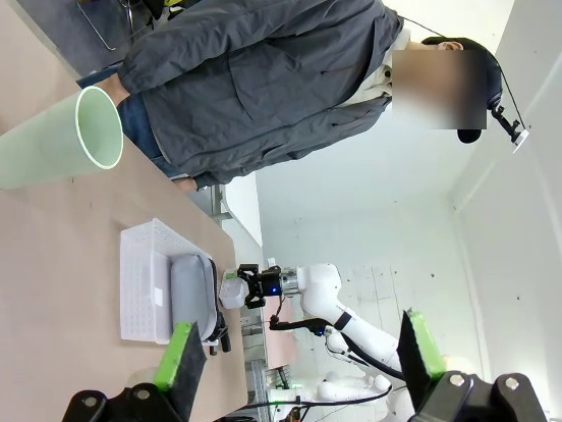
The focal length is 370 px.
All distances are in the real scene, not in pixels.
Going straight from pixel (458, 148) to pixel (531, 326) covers 1.77 m.
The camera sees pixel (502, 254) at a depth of 2.80 m.
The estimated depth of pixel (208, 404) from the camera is 0.82 m.
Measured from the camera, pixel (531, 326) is 2.29 m away.
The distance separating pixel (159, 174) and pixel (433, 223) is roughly 3.59 m.
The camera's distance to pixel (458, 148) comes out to 3.22 m.
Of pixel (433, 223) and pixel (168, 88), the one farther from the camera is pixel (433, 223).
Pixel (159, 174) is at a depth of 0.82 m.
